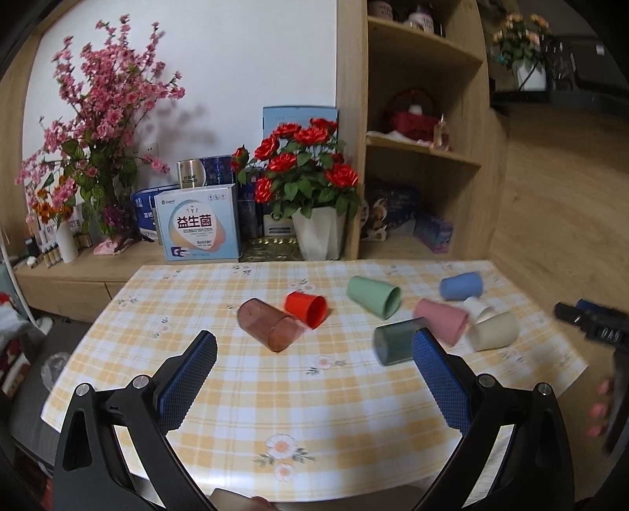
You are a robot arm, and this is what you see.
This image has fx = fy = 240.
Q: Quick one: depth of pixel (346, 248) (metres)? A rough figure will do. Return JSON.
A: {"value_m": 0.74}
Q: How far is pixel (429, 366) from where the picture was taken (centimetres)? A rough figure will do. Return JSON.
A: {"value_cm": 9}
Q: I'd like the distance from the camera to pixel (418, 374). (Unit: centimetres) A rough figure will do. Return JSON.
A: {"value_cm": 35}
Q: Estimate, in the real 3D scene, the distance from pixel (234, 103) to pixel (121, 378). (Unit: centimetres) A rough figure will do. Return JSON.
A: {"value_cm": 97}
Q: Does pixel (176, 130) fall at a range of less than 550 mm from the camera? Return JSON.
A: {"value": false}
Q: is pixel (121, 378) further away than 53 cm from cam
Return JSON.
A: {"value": false}
